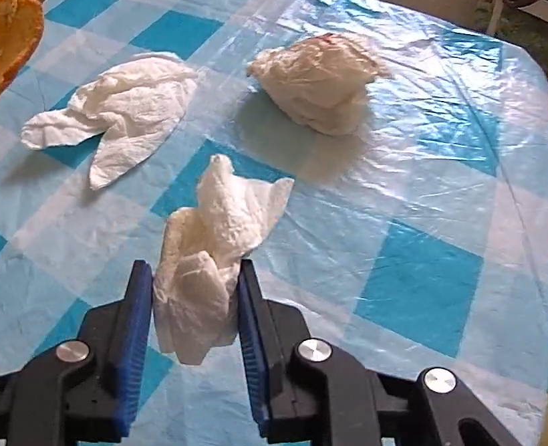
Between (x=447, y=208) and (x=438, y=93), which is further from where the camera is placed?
(x=438, y=93)

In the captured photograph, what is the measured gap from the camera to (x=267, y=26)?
11.50 inches

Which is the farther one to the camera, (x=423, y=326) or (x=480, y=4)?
(x=480, y=4)

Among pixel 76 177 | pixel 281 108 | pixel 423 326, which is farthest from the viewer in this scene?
pixel 281 108

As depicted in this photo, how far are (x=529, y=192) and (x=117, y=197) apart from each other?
0.243m

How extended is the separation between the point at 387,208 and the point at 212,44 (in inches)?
6.82

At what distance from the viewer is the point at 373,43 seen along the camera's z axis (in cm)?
28.5

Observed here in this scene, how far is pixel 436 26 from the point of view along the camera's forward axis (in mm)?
298

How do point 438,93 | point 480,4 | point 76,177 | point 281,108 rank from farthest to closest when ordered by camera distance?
1. point 480,4
2. point 438,93
3. point 281,108
4. point 76,177

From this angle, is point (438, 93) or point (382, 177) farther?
point (438, 93)

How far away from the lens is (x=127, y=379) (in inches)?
2.89

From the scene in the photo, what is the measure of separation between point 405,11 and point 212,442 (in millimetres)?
340

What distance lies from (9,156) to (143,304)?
18.4 centimetres

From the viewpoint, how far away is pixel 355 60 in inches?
8.27

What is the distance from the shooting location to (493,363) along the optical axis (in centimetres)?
16.7

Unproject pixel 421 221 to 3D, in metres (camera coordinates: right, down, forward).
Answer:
(0.078, 0.001, 0.208)

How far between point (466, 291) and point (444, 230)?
3.5 cm

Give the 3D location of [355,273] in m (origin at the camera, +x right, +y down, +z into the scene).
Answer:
(0.039, 0.024, 0.191)

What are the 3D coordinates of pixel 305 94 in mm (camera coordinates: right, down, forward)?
(19, -70, 220)

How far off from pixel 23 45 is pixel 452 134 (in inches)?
9.50

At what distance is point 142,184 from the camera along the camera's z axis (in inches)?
8.29

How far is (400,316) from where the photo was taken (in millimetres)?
181

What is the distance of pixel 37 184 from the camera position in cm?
20.4
